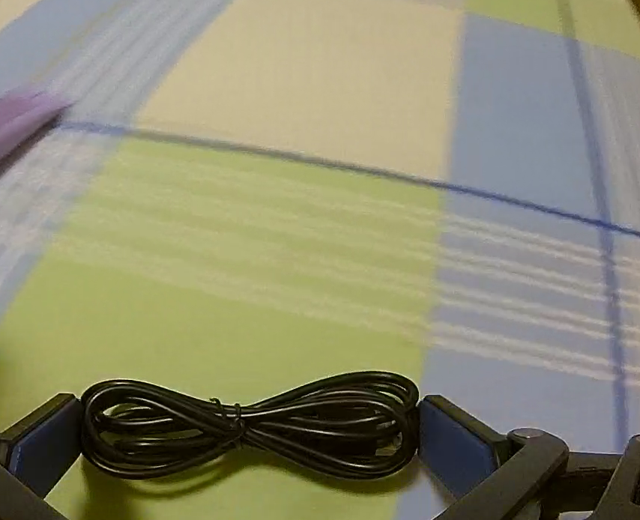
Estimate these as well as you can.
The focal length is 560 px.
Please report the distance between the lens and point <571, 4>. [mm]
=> Around 366 millimetres.
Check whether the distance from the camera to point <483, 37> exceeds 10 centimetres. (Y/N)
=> Y.
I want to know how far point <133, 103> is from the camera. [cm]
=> Around 25.9 centimetres.
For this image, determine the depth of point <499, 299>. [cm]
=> Around 19.8 centimetres.
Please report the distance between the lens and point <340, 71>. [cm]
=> Around 28.1 centimetres.
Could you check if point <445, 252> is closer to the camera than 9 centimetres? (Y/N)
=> N.
